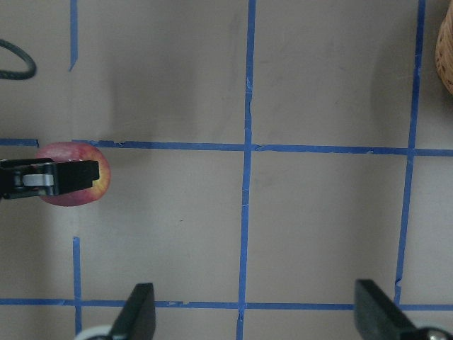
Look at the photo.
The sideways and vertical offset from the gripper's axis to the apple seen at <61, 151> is two hundred four millimetres to the left and fifty-four millimetres up.
